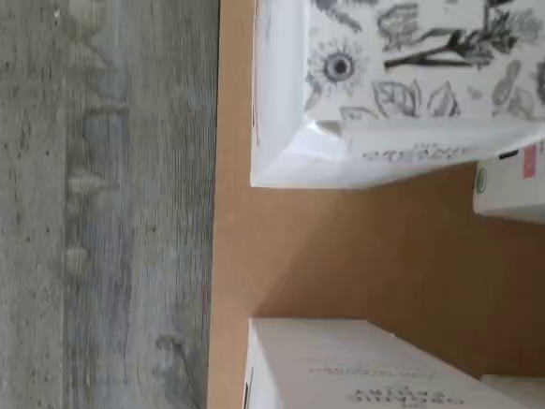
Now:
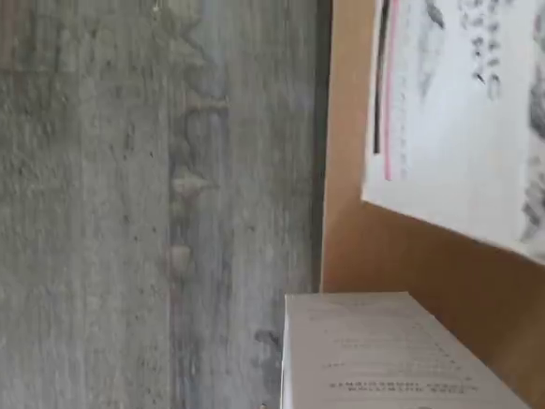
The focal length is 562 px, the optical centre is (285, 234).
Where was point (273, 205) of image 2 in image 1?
[175, 206]
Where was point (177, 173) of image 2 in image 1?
[74, 173]
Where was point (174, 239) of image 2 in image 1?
[70, 240]
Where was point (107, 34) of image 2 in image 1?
[7, 36]
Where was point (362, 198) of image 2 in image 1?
[251, 185]
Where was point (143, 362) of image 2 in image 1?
[34, 372]
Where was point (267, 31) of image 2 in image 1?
[167, 37]
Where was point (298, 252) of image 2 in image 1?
[200, 253]
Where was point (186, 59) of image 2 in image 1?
[86, 61]
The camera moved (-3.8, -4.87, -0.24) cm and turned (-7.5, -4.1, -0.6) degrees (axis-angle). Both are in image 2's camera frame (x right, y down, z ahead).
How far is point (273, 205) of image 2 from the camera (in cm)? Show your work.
In image 1: (175, 206)
Lens distortion: small
Corrected for the turn = (175, 206) rotated by (7.5, 4.1, 0.6) degrees = (216, 131)
Disparity in y = 131 - 205 = -74 px
Pixels from centre = 131 - 234 = -103 px
Depth = (focal length * move down - pixels from centre * move ahead) / disparity = (562 * (-4.87) - (-103) * (-0.24)) / (-74) = (-2736.94 - 24.72) / (-74) = -2761.66 / (-74) = 37.3 cm
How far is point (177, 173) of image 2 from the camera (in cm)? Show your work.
In image 1: (74, 173)
Lens distortion: small
Corrected for the turn = (74, 173) rotated by (7.5, 4.1, 0.6) degrees = (116, 97)
Disparity in y = 97 - 173 = -76 px
Pixels from centre = 97 - 234 = -137 px
Depth = (focal length * move down - pixels from centre * move ahead) / disparity = (562 * (-4.87) - (-137) * (-0.24)) / (-76) = (-2736.94 - 32.88) / (-76) = -2769.82 / (-76) = 36.4 cm
